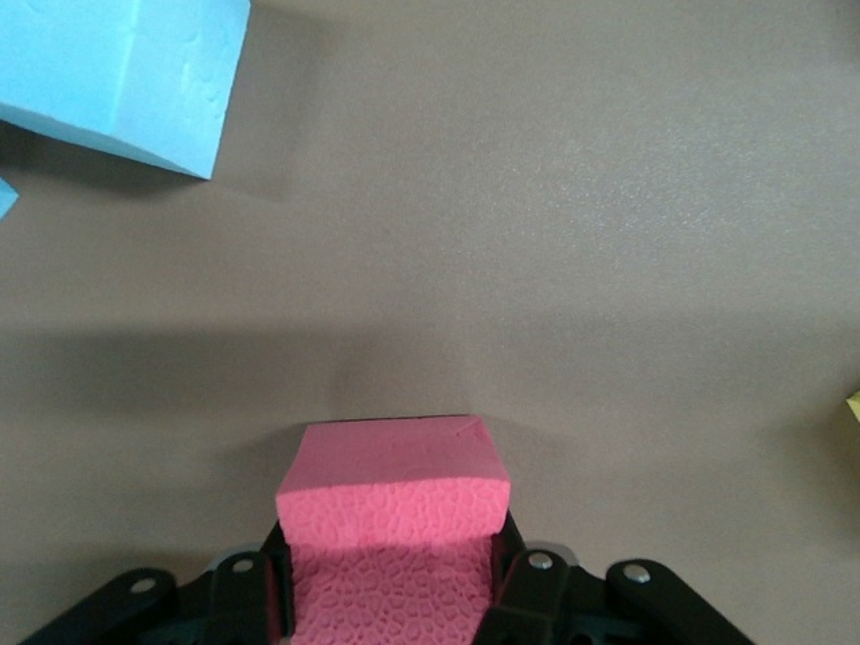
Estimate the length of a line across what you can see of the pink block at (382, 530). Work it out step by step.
Real size ~ 5.2 cm
Endpoints: (284, 530), (497, 530)
Apparent size = 497 - 284 = 213 px
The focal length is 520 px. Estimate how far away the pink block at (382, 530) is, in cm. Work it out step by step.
Depth = focal length * real size / apparent size = 520 * 5.2 / 213 = 12.7 cm
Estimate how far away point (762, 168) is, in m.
0.182
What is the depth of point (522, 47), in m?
0.177
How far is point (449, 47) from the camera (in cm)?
17.6
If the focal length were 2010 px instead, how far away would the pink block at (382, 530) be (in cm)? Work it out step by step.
Depth = focal length * real size / apparent size = 2010 * 5.2 / 213 = 49.1 cm
